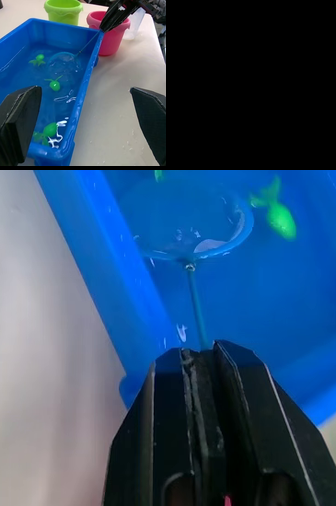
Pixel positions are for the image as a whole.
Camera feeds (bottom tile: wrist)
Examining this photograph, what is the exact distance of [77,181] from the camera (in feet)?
0.362

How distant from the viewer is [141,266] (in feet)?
0.358

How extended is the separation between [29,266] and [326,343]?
170 mm

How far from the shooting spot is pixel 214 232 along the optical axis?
186 millimetres

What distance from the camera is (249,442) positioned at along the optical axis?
60mm

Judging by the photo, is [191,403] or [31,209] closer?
[191,403]

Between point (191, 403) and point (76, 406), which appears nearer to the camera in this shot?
point (191, 403)

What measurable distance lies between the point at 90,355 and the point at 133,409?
11.3cm

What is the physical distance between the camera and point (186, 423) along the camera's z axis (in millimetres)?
62

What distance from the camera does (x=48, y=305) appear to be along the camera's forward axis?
0.176 m

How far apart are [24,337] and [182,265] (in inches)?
3.26

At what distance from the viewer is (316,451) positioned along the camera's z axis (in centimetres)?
6.1

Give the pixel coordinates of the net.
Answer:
(187,228)

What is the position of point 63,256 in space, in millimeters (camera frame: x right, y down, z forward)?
(-52, -41, 180)

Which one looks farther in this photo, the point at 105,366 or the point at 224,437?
the point at 105,366

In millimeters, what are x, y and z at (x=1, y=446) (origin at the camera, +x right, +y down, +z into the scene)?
(-72, 47, 158)

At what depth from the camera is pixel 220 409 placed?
0.240 feet
